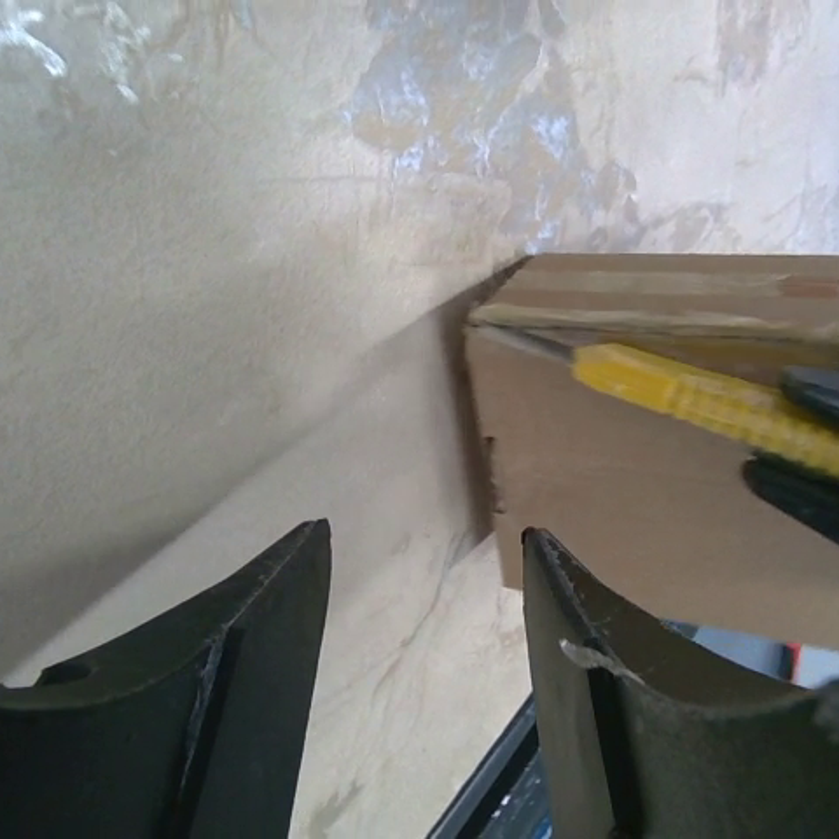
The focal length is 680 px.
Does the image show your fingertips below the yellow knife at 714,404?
yes
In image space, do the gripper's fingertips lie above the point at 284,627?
yes
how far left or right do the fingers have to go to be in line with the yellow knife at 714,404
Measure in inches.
right: 2.4 in
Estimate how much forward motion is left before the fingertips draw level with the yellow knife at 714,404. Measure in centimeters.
1.6 cm
